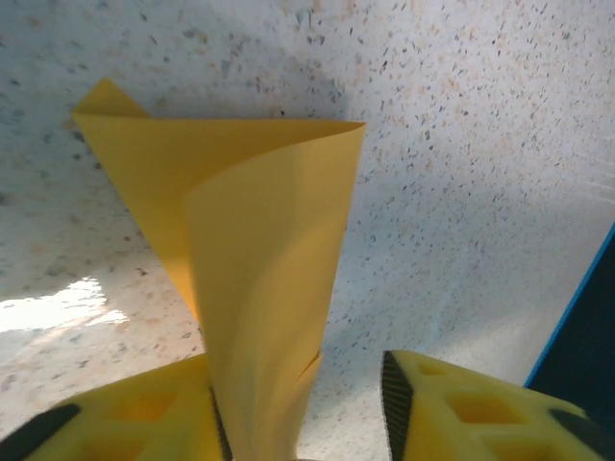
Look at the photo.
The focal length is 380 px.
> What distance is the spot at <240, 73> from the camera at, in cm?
Roughly 10.3 cm.
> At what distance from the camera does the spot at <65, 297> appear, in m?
Depth: 0.099 m.
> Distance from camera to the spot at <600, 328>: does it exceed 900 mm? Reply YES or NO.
NO.
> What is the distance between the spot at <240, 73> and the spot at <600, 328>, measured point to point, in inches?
Around 27.9 in.
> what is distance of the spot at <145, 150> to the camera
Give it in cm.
About 9.3 cm from the camera.
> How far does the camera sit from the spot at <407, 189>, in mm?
Its depth is about 174 mm.
